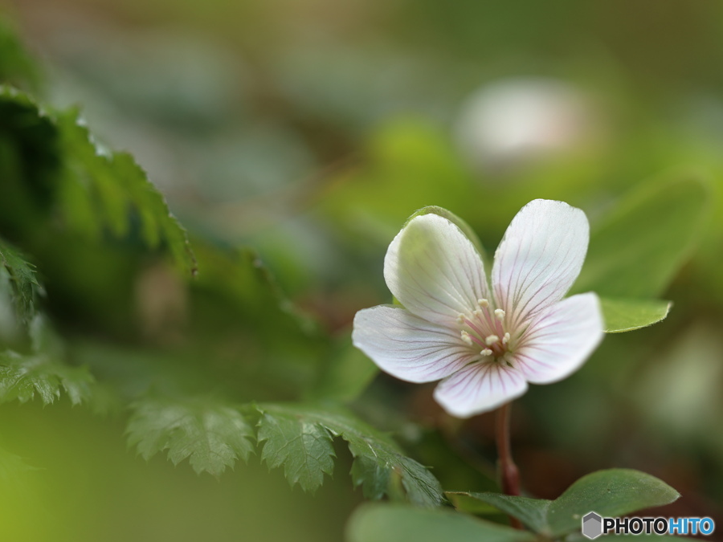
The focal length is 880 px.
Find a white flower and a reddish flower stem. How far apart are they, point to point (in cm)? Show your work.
White flower: pixel (483, 313), depth: about 9.9 cm
Reddish flower stem: pixel (506, 458), depth: about 9.8 cm
Gap in the image plane: about 1.6 cm
Depth gap = 9.9 - 9.8 = 0.1 cm
Distance = sqrt(gap in the image plane^2 + depth gap^2) = sqrt(1.6^2 + 0.1^2) = 1.6 cm
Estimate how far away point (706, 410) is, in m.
0.138
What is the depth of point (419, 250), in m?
0.095
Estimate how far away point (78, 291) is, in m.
0.128
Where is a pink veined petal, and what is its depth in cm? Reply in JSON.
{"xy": [538, 258], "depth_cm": 9.4}
